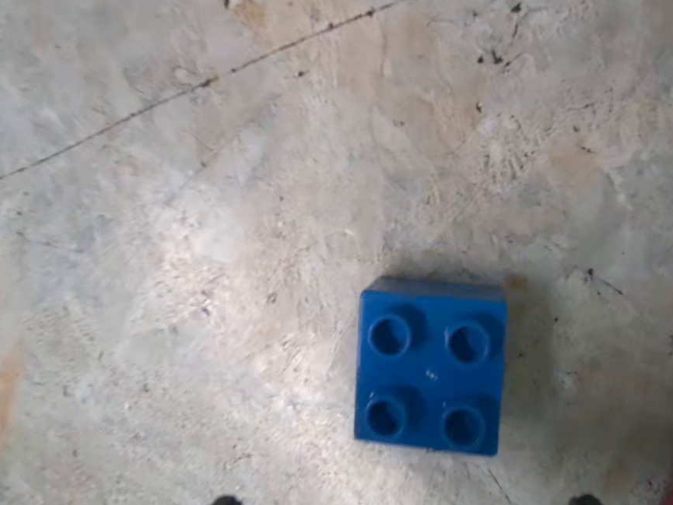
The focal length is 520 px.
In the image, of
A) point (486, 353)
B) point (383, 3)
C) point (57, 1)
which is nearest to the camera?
point (486, 353)

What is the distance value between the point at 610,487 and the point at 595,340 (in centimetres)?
3.4

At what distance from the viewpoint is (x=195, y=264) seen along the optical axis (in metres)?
0.144

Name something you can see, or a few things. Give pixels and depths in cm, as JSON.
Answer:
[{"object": "blue square brick", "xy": [428, 367], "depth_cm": 11.1}]

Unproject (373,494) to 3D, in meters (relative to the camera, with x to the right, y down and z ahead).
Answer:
(0.011, 0.058, 0.138)

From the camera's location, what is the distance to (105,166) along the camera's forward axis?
0.148 metres

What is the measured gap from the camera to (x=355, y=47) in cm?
12.8

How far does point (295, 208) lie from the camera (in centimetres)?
13.6

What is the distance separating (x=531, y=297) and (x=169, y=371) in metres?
0.097

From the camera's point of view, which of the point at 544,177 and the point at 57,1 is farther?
the point at 57,1

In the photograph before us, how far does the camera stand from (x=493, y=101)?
0.121 metres

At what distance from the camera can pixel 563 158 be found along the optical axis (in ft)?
0.389

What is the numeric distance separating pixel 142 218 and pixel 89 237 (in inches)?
0.65

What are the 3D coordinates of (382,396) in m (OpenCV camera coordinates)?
(0.010, 0.028, 0.110)

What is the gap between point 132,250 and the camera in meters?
0.148

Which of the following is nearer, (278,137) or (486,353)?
(486,353)

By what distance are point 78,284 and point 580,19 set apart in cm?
14.4

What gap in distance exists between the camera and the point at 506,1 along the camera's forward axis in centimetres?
11.8
